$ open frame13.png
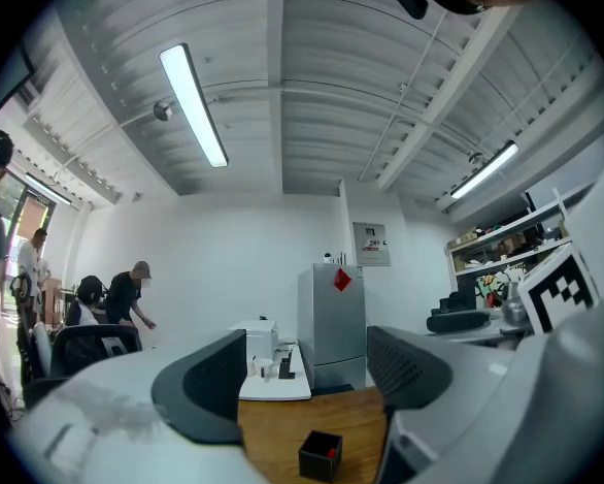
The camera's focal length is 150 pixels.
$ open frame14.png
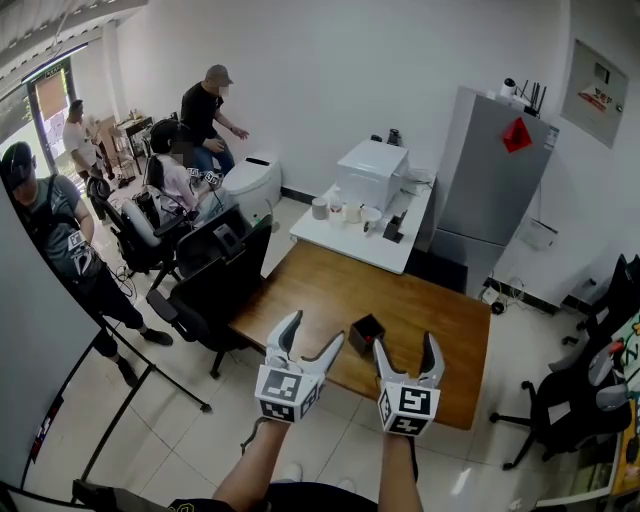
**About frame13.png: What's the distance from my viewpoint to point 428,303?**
Around 1.76 m.

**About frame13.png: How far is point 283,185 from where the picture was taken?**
Around 2.19 m.

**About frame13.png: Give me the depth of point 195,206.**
Around 1.95 m.

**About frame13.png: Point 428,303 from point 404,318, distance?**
Around 0.66 m.

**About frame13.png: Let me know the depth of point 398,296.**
Around 1.58 m.

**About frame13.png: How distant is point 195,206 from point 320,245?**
Around 1.82 m.

